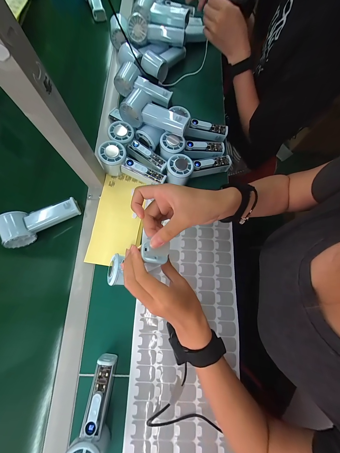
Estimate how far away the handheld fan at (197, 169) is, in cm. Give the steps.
Edge pixels: (166, 166), (230, 166)
Real size: about 15.1 cm
Size in the image = 230 - 166 = 64 px
Focal length: about 180 px
Depth = focal length * real size / size in the image = 180 * 15.1 / 64 = 42.5 cm
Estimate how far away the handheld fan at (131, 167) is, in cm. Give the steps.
Edge pixels: (103, 143), (161, 183)
Real size: about 16.4 cm
Size in the image = sqrt((161 - 103)^2 + (183 - 143)^2) = 70 px
Depth = focal length * real size / size in the image = 180 * 16.4 / 70 = 42.2 cm
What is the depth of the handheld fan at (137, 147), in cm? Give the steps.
Edge pixels: (110, 124), (163, 170)
Real size: about 16.6 cm
Size in the image = sqrt((163 - 110)^2 + (170 - 124)^2) = 70 px
Depth = focal length * real size / size in the image = 180 * 16.6 / 70 = 42.7 cm
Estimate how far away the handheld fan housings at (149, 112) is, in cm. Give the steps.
Edge pixels: (124, 99), (182, 136)
Real size: about 15.4 cm
Size in the image = sqrt((182 - 124)^2 + (136 - 99)^2) = 69 px
Depth = focal length * real size / size in the image = 180 * 15.4 / 69 = 40.2 cm
